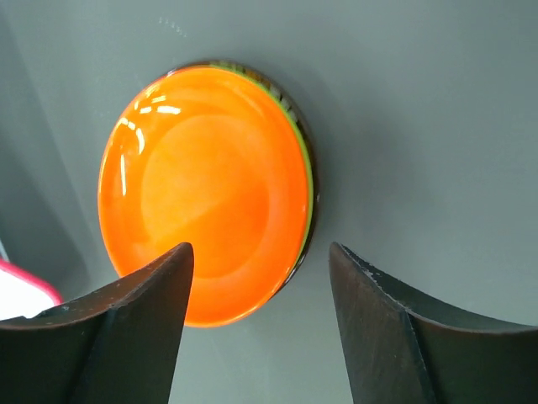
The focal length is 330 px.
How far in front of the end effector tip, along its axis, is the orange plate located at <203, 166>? Roughly 7.1 cm
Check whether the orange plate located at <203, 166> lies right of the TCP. Nope
